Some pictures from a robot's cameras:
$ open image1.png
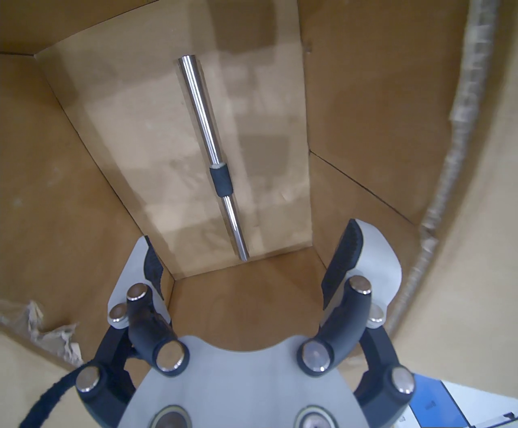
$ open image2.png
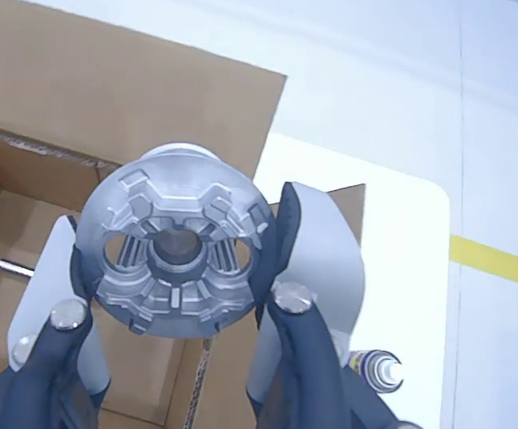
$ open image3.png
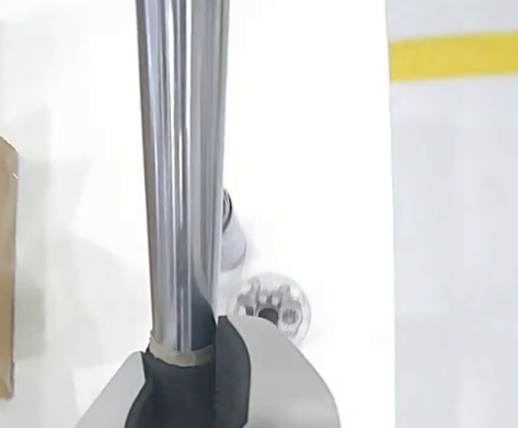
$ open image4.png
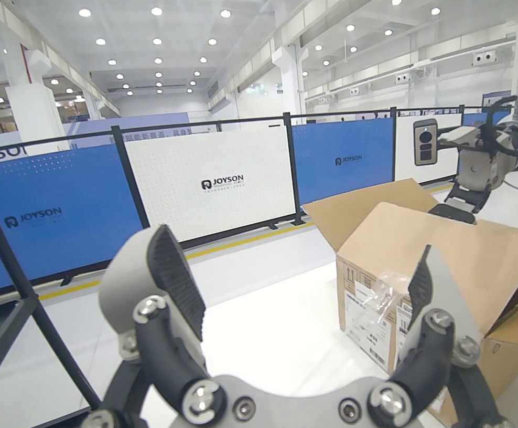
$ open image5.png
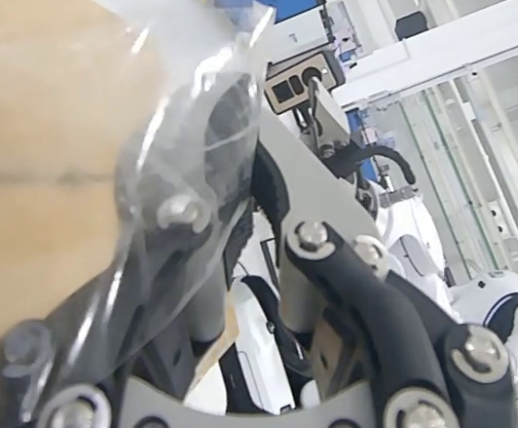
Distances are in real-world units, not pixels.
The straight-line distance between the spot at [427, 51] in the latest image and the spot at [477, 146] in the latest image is 2155mm.
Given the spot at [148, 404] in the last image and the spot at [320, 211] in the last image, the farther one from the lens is the spot at [320, 211] in the last image.
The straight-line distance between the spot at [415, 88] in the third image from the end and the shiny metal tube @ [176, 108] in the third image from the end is 1079mm.
